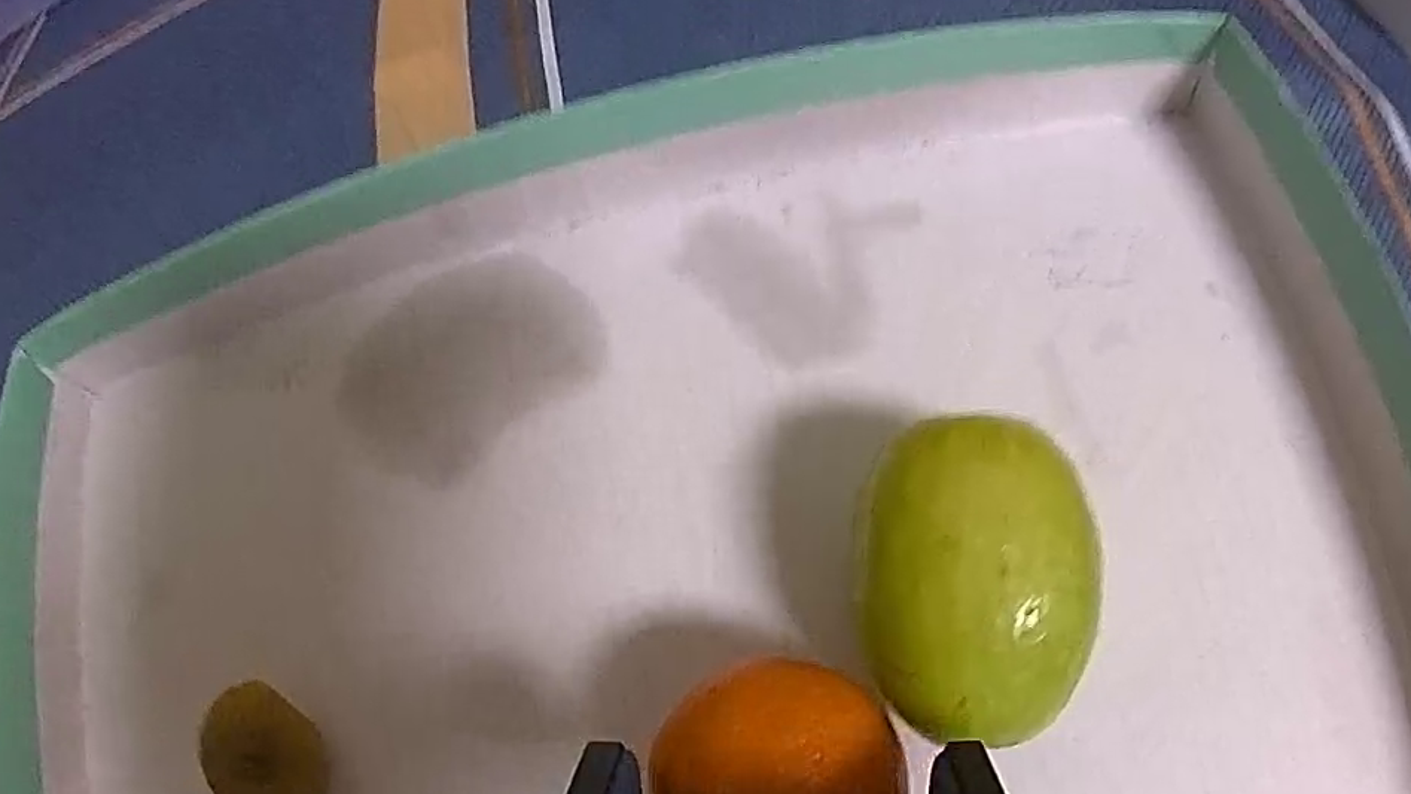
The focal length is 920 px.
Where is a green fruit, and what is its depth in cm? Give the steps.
Pixel: (975, 528)
Edge pixels: (858, 580), (1100, 580)
Size in pixels = 1100 - 858 = 242 px
True size ≈ 3.5 cm
Depth = focal length × true size / size in pixels = 920 × 3.5 / 242 = 13.3 cm
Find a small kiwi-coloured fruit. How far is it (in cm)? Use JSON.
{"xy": [264, 757], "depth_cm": 14.1}
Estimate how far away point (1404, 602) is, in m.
0.150
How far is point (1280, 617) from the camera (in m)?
0.153
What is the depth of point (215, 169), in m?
0.200
